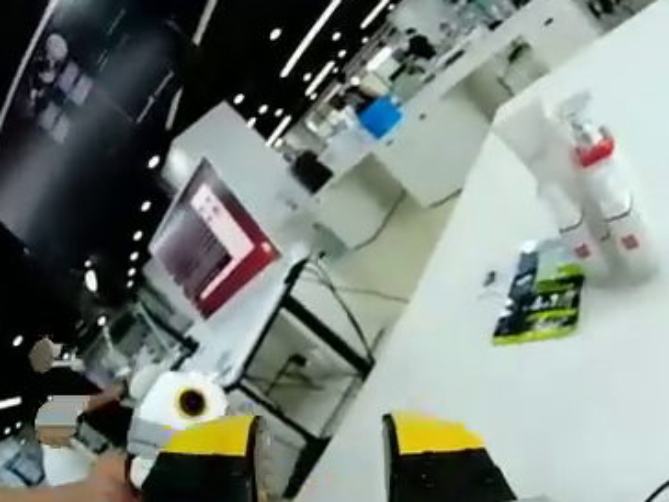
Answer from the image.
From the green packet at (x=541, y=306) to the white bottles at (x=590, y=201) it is 13 cm.
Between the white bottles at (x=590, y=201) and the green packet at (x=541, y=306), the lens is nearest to the white bottles.
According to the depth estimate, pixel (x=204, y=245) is 73 cm from the camera.
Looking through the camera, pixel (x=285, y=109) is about 528 cm away.
